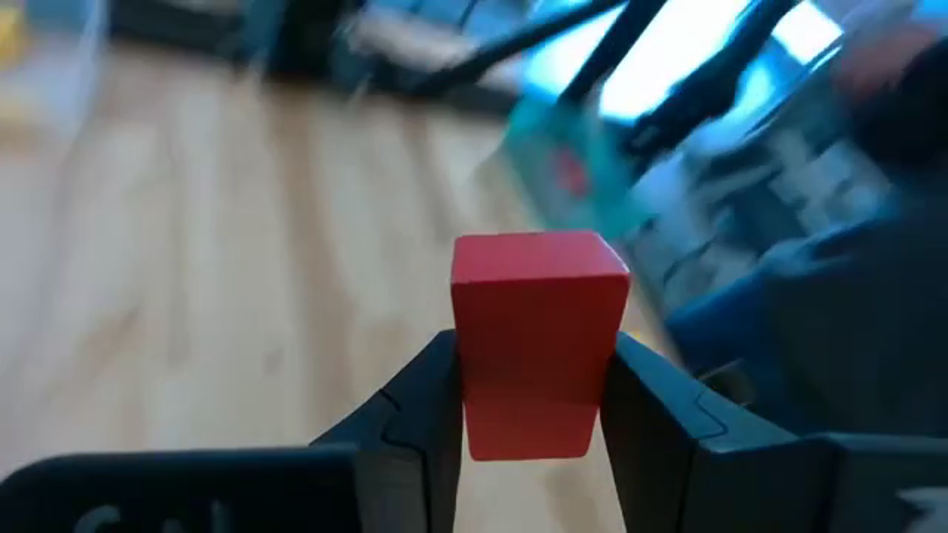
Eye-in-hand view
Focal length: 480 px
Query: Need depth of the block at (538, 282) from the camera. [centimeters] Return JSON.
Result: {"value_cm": 7.9}
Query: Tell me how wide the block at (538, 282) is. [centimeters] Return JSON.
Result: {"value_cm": 2.8}
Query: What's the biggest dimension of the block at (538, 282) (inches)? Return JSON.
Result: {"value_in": 2.0}
